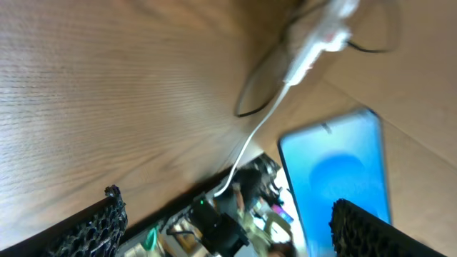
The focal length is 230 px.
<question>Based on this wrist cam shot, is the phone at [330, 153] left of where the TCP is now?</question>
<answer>No.</answer>
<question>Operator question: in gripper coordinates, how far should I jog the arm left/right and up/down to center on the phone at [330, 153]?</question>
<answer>7.7 cm to the right; 2.1 cm down.</answer>
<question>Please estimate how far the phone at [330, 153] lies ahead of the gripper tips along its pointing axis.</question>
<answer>Approx. 7.8 cm.</answer>
